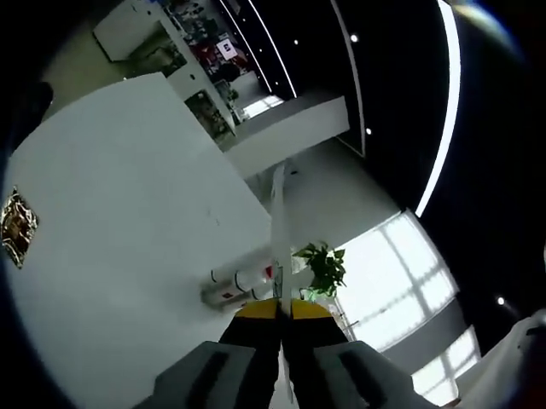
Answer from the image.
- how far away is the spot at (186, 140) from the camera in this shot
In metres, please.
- Around 0.50 m.
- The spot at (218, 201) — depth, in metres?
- Depth: 0.56 m.
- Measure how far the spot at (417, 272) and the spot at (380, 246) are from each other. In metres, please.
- My estimate is 0.75 m.
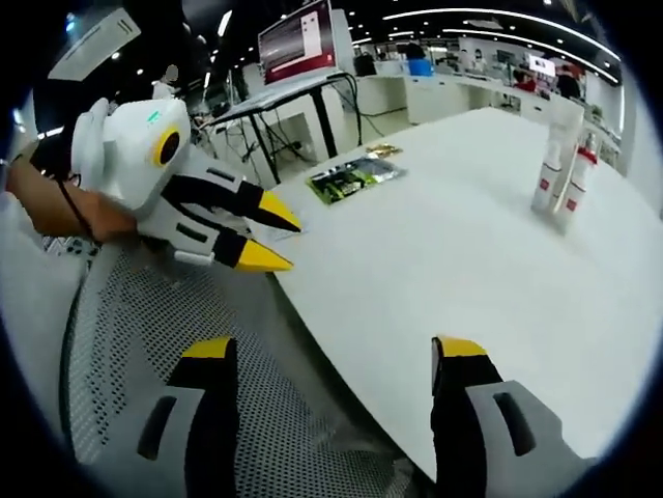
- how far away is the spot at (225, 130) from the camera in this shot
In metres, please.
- Around 1.35 m.
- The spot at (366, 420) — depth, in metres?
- Depth: 0.13 m.
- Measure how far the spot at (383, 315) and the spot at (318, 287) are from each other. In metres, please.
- My estimate is 0.08 m.
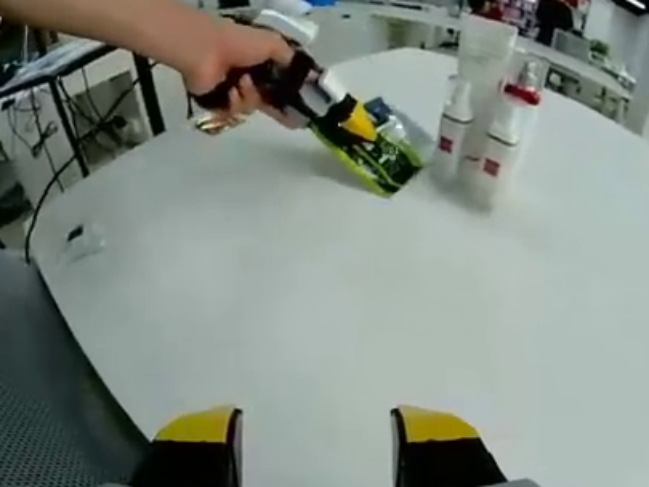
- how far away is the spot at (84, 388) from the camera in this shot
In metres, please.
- Around 0.18 m.
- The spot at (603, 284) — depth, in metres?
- Depth: 0.26 m.
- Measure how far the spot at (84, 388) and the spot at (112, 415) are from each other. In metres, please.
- My estimate is 0.04 m.
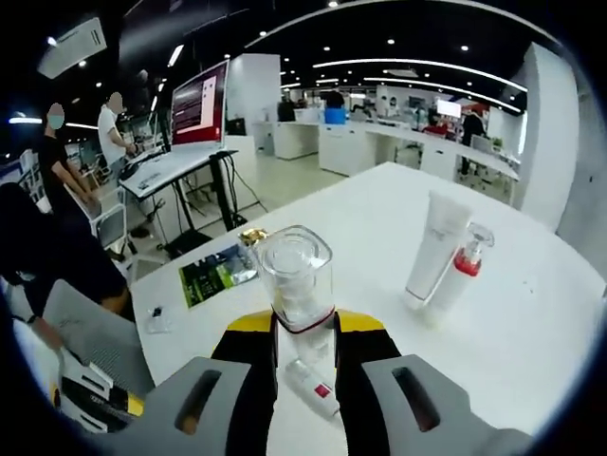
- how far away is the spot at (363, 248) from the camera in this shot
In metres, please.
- Around 0.41 m.
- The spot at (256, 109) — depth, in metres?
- Depth: 3.84 m.
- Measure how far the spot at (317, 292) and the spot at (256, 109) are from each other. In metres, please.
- My estimate is 4.68 m.
